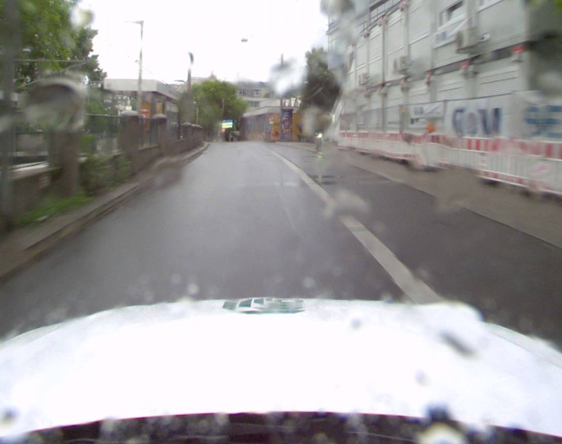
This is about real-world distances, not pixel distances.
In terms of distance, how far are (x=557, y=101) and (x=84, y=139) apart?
839cm

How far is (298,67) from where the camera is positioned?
59.4 meters

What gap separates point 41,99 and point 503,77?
234ft

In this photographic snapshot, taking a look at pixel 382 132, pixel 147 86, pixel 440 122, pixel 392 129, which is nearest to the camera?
pixel 440 122

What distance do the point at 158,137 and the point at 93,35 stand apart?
42.4m

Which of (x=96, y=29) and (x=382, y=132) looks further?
(x=96, y=29)

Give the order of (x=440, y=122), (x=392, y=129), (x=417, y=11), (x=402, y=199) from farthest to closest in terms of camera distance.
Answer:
1. (x=392, y=129)
2. (x=417, y=11)
3. (x=440, y=122)
4. (x=402, y=199)

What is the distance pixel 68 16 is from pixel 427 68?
132 ft

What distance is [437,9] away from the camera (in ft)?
45.2

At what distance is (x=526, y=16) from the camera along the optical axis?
961 centimetres

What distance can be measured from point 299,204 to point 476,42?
6.29 metres

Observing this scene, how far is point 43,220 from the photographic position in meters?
6.60

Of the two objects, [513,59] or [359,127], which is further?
[359,127]

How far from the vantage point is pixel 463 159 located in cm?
1238

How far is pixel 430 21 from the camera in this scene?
14402mm

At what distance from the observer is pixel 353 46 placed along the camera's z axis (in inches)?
947

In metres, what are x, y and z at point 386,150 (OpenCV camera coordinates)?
(4.03, -2.76, 19.02)

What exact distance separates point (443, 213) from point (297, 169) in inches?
293

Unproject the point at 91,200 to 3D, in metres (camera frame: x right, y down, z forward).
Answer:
(-3.21, -0.38, 8.30)

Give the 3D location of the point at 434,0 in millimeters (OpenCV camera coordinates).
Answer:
(4594, -6492, 13953)

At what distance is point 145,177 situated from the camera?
1183 centimetres

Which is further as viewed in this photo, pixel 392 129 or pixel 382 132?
pixel 382 132

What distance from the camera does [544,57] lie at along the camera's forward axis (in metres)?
9.84
